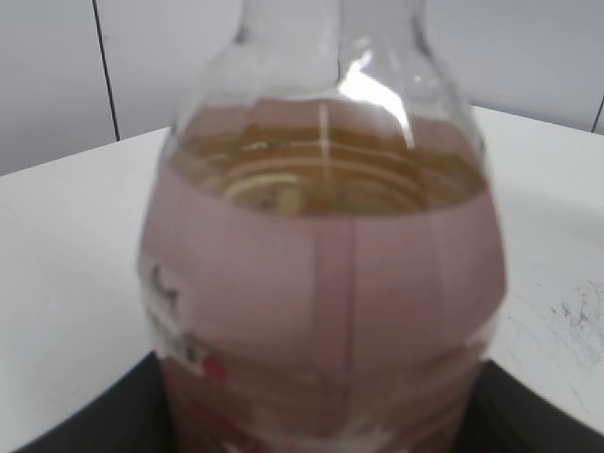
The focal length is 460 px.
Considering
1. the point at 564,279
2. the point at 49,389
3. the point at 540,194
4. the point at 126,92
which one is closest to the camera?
the point at 49,389

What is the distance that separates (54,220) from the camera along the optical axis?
30.5 centimetres

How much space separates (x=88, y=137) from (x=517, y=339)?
0.457m

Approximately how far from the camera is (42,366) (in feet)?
0.692

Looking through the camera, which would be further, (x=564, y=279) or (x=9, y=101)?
(x=9, y=101)

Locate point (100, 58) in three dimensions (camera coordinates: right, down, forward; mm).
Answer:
(-211, -160, 483)

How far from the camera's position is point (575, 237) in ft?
1.088

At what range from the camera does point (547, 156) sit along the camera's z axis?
1.520 feet

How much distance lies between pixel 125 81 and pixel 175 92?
62mm

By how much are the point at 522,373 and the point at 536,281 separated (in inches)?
3.16

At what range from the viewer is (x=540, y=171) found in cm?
42.6

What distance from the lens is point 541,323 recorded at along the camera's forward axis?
0.245 meters

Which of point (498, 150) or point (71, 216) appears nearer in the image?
point (71, 216)

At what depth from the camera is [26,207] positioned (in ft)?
1.027

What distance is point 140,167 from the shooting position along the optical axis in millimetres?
383

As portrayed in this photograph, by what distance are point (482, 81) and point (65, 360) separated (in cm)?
52.8

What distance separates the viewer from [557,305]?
260 millimetres

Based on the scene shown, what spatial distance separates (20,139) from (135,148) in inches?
5.26

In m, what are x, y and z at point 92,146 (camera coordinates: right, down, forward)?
(-0.231, -0.073, 0.509)

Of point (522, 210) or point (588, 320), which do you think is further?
point (522, 210)

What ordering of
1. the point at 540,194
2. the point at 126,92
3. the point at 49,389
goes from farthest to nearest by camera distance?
1. the point at 126,92
2. the point at 540,194
3. the point at 49,389

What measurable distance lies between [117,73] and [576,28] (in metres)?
0.486

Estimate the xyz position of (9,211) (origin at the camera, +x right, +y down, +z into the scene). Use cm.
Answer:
(-19.3, -0.1, 30.6)
